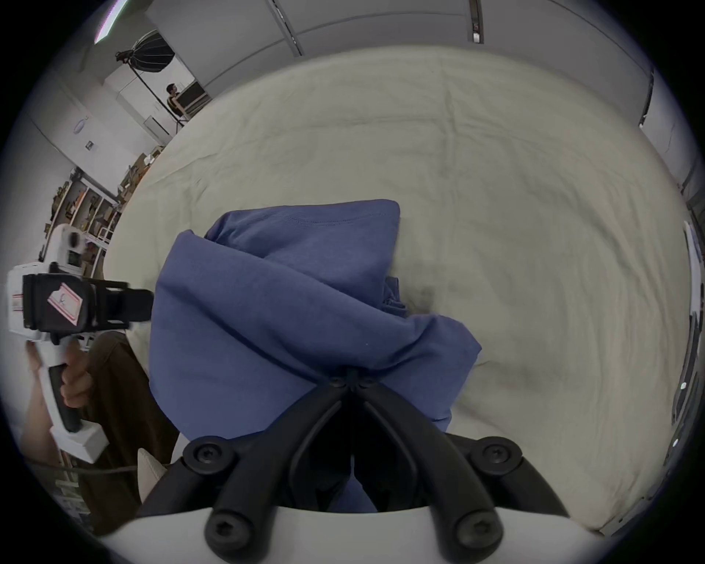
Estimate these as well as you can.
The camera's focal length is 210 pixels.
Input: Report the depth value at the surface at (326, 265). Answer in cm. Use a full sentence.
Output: The surface at (326, 265) sits 11.5 centimetres from the camera.
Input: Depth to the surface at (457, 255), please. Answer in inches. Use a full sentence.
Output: The camera sees the surface at (457, 255) at a depth of 4.4 inches.
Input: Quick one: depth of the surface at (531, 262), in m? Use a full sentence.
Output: Seen from the camera, the surface at (531, 262) lies at a depth of 0.095 metres.
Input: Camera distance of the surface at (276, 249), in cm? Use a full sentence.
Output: The surface at (276, 249) lies at roughly 13.3 centimetres from the camera.
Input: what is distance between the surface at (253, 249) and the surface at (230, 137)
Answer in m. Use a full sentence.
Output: distance from the surface at (253, 249) to the surface at (230, 137) is roughly 0.279 metres
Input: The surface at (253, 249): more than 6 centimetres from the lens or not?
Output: yep
